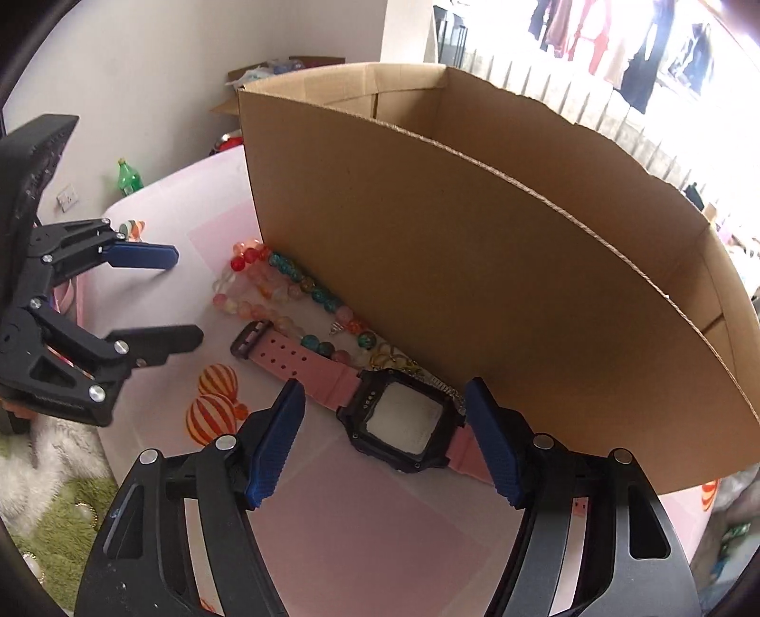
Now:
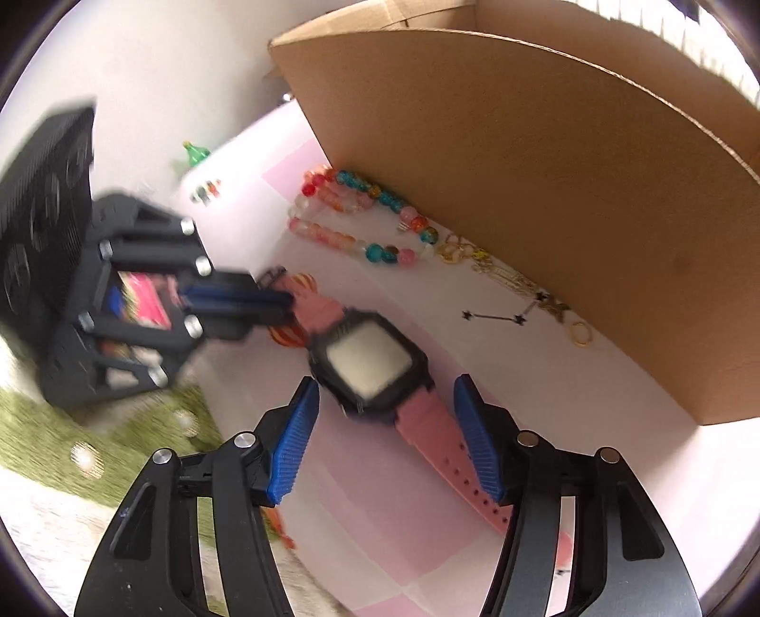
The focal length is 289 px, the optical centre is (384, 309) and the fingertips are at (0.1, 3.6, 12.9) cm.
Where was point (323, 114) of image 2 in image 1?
[269, 181]
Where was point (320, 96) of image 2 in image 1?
[272, 160]
